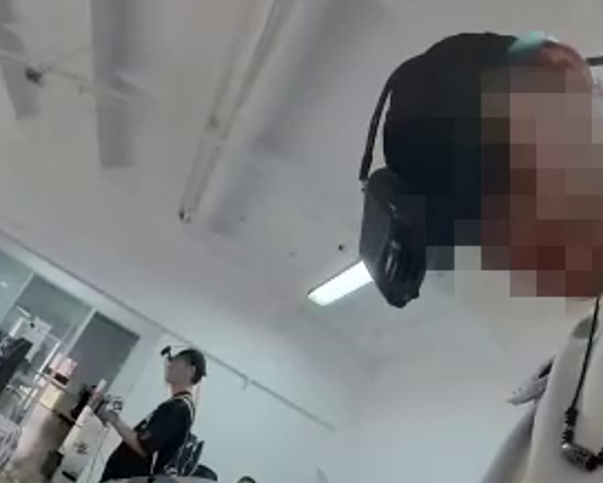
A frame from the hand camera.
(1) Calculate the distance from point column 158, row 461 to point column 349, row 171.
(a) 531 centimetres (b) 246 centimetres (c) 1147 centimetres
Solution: (b) 246 centimetres
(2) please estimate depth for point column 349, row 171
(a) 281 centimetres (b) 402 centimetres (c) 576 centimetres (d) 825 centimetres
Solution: (a) 281 centimetres
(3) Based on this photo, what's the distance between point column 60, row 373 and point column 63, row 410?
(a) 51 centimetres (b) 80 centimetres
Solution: (a) 51 centimetres
